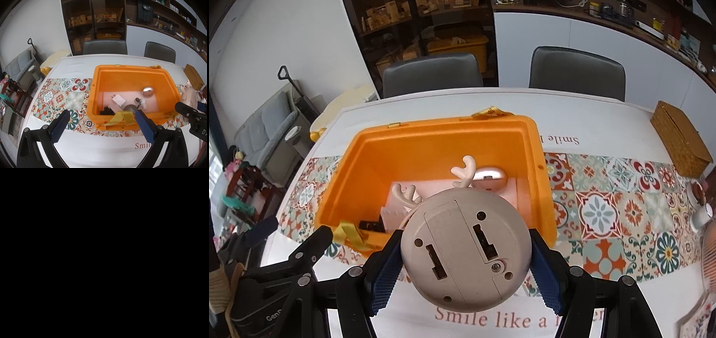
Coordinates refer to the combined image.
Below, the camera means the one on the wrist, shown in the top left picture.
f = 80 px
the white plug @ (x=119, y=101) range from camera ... 12.0 inches
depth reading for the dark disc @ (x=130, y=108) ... 10.7 inches
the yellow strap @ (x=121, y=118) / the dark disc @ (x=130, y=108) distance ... 5.5 inches
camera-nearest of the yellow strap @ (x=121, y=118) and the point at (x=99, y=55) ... The yellow strap @ (x=121, y=118)
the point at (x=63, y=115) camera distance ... 3.5 inches
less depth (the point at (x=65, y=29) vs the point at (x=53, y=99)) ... The point at (x=53, y=99)
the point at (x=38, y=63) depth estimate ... 52.8 inches
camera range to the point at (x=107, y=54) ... 24.1 inches
